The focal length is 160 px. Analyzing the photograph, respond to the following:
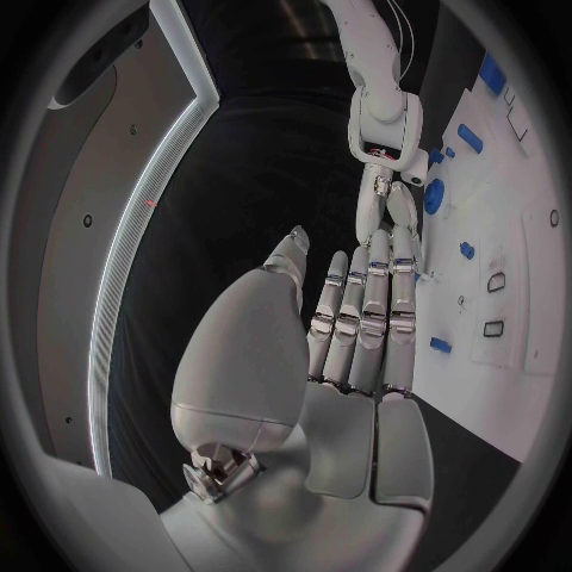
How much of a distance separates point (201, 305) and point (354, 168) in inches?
36.52

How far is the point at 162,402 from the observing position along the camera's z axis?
0.660 m

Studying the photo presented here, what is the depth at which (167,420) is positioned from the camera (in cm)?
63.8

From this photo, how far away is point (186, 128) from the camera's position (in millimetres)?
911

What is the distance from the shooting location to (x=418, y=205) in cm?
28.2

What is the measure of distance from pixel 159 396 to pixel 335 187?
4.297ft

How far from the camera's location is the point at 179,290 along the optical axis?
75.9cm

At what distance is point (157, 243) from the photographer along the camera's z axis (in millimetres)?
856

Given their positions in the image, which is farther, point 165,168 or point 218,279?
point 165,168

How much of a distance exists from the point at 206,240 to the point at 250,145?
0.547m

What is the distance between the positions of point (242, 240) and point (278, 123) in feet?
2.290

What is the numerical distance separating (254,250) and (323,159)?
1.698ft

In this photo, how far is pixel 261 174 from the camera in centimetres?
77.7

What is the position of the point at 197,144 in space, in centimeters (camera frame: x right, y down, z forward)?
(-75.4, -93.1, 99.4)

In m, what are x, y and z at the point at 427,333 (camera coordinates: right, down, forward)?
(0.218, 0.059, 0.194)

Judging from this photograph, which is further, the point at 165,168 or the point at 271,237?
the point at 165,168

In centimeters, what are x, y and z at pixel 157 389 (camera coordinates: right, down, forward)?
(-76.3, 47.7, 67.5)

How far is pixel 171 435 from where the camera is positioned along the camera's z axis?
0.593 m

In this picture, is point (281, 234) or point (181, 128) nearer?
point (281, 234)

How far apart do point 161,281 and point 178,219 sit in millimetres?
332

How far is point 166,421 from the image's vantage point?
25.07 inches
